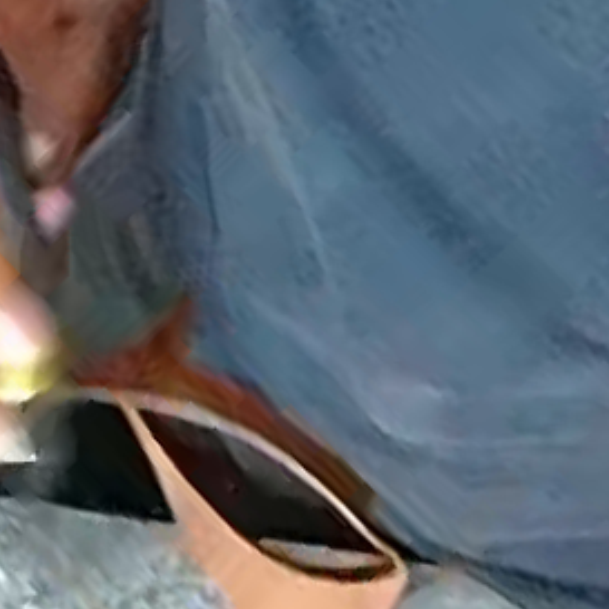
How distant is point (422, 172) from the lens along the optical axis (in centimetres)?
31.0

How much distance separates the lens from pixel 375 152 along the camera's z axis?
0.32m

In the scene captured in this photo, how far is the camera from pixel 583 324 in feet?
0.98

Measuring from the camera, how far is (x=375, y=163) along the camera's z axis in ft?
1.04

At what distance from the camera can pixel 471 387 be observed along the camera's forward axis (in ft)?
1.09

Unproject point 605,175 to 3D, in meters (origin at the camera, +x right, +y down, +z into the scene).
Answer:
(0.058, -0.026, 0.272)

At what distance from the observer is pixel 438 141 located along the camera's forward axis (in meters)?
0.30

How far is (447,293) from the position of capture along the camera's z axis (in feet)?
1.05

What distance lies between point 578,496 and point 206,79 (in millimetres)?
149

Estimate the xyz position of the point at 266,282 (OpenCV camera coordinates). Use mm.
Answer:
(-11, -6, 378)

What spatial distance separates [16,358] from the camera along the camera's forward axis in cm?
34.0

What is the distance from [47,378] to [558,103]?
0.499 ft

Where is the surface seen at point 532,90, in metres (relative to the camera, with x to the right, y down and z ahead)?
(0.045, -0.043, 0.276)

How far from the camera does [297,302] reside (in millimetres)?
368
